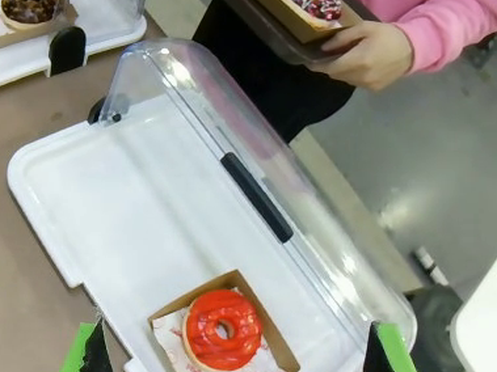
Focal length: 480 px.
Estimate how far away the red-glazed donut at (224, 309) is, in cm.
54.6
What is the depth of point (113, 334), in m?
0.499
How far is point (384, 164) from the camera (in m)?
2.254
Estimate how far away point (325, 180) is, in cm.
202.1
